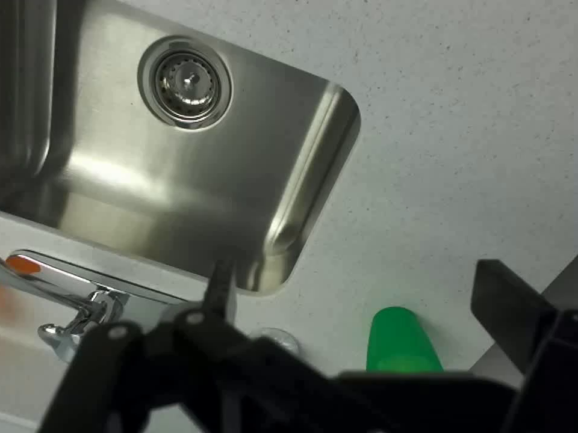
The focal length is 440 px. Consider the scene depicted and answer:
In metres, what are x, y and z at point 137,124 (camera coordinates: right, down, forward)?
(-0.201, -0.122, 0.576)

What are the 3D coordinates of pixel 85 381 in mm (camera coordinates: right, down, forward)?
(-42, 34, 89)

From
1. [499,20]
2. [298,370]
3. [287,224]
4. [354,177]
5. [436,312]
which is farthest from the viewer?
[287,224]

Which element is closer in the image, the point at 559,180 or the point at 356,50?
the point at 356,50

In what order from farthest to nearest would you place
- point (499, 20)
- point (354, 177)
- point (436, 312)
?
point (436, 312) > point (354, 177) > point (499, 20)

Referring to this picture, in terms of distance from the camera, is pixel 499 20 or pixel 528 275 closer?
pixel 499 20

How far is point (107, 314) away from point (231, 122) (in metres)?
0.282

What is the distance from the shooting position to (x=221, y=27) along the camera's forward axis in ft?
1.192

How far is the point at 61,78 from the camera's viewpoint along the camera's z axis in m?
0.541

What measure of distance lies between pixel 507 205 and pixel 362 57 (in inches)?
7.93

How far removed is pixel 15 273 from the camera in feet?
1.259

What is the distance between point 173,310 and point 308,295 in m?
0.163

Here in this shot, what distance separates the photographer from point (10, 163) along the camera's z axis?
556 mm

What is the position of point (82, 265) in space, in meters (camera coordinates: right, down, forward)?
(-0.243, 0.058, 0.509)

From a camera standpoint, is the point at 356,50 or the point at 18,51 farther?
the point at 18,51

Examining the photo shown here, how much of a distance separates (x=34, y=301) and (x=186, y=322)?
0.548m

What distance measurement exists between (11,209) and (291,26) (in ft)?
1.267

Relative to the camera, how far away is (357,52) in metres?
0.368

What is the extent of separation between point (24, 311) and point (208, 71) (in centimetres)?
39.7

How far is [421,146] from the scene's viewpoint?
16.05 inches

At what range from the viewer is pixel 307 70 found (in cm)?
37.8

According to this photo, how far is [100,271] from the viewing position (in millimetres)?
511

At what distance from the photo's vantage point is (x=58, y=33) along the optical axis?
51.1cm
